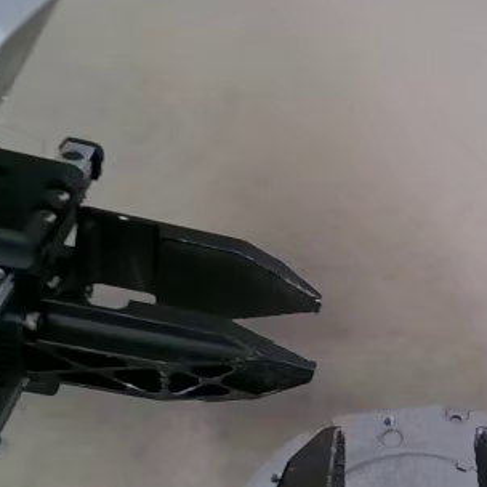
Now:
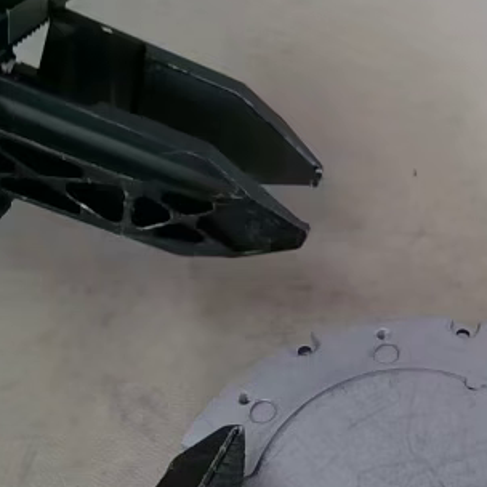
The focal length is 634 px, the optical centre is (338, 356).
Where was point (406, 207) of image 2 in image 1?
[382, 310]
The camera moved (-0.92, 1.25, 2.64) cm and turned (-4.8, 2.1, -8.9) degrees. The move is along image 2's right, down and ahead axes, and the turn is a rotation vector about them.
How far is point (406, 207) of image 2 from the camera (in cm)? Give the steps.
Match in image 1: (382, 310)
Lens distortion: small
Corrected for the turn = (382, 310) rotated by (4.8, -2.1, 8.9) degrees = (370, 262)
Disparity in y = 262 − 207 = 55 px
Pixels from centre = 262 − 356 = -94 px
Depth = (focal length × move down − pixels from centre × move ahead) / disparity = (634 × 1.25 − (-94) × 2.64) / 55 = (792.5 − (-248.16)) / 55 = 1040.66 / 55 = 18.9 cm
